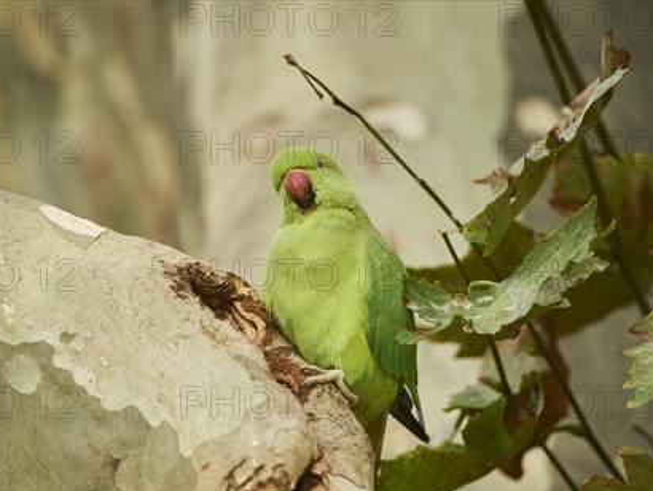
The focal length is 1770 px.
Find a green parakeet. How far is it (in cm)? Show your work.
Position in the image: (341, 294)
Edge pixels: (287, 150), (379, 450)
Size in pixels = sqrt((379 - 287)^2 + (450 - 150)^2) = 314 px
Physical size: about 16.2 cm
Distance = focal length * physical size / size in pixels = 1770 * 16.2 / 314 = 91.3 cm
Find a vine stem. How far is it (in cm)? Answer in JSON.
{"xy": [504, 380], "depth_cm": 89.3}
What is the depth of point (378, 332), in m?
0.90
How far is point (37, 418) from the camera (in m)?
0.77
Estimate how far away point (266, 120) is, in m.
1.27
